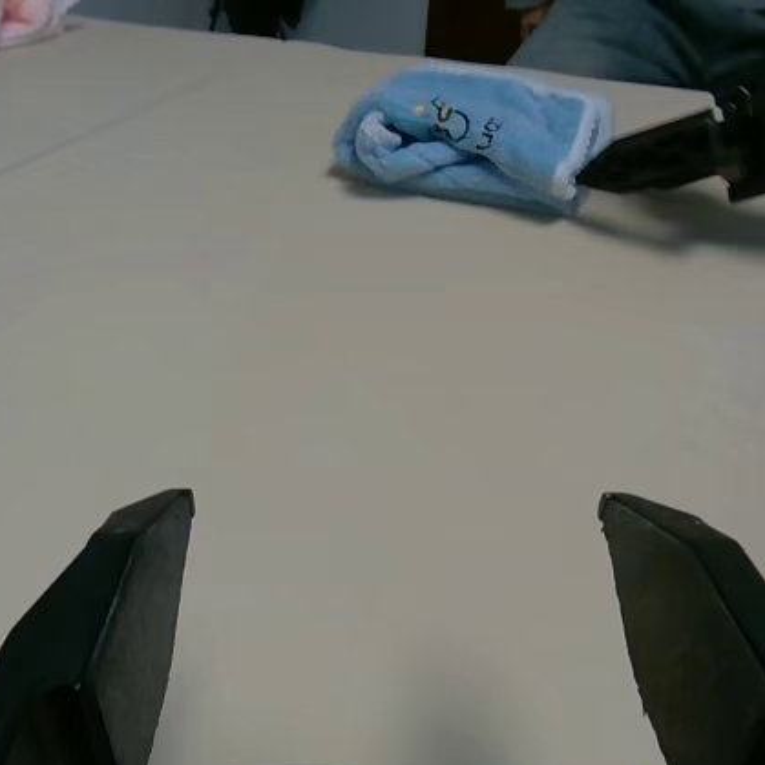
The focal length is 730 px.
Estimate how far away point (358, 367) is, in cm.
30.8
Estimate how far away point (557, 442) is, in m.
0.273
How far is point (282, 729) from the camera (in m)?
0.187
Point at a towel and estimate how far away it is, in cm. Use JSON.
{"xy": [475, 134], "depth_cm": 41.8}
